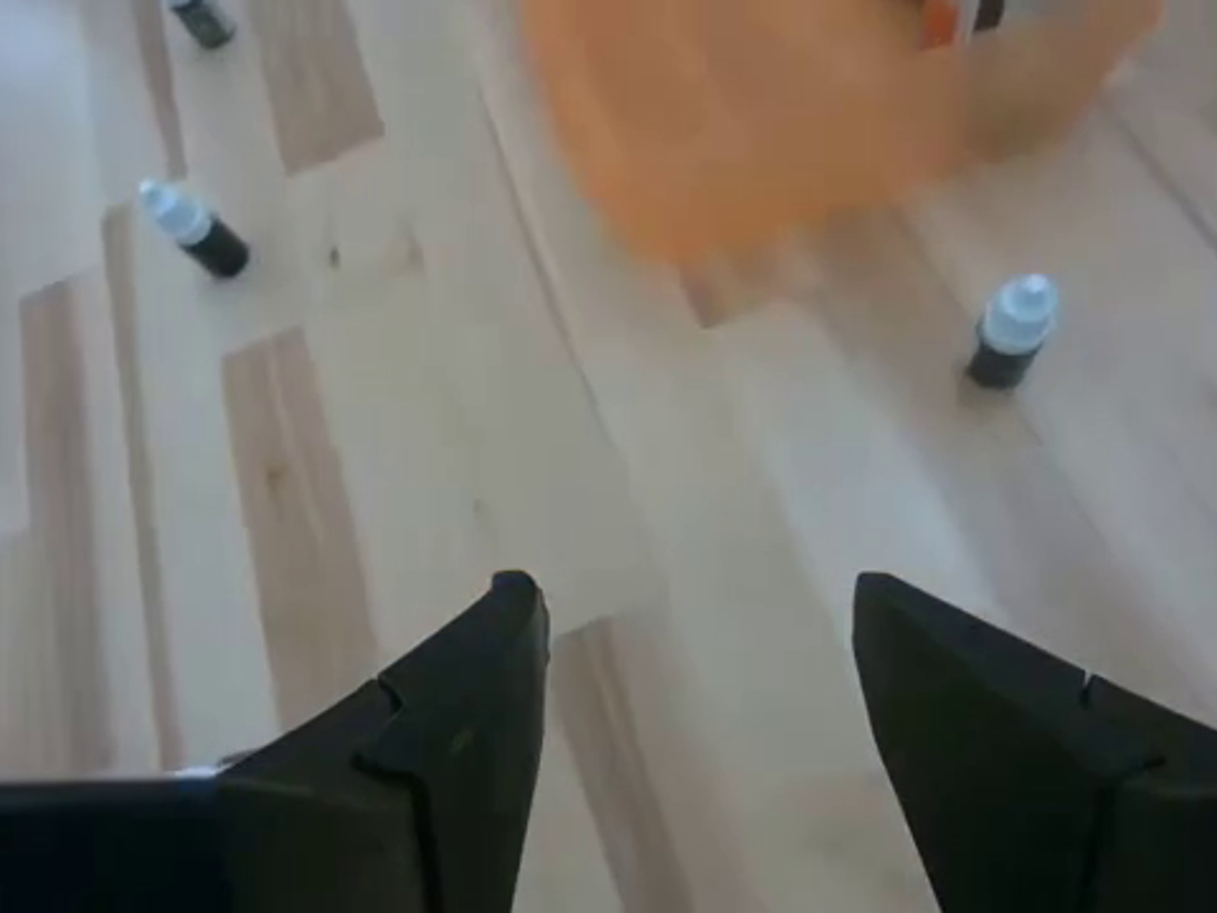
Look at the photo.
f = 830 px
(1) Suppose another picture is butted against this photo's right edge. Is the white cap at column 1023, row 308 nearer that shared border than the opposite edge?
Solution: yes
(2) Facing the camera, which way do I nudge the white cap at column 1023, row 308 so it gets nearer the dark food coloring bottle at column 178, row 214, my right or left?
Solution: right
